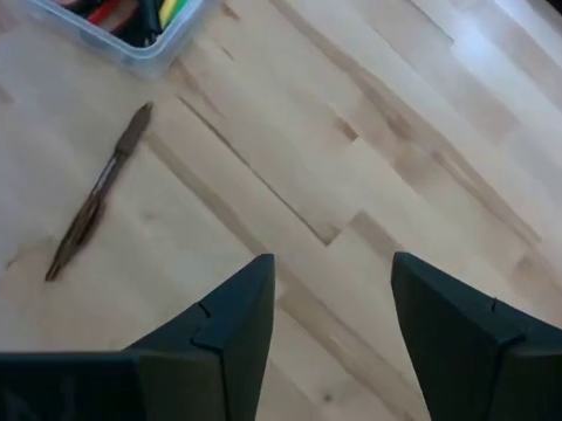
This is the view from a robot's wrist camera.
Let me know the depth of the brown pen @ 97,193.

About 278 mm

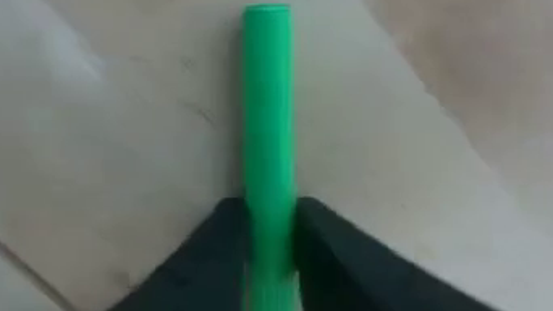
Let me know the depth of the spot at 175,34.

About 89 mm

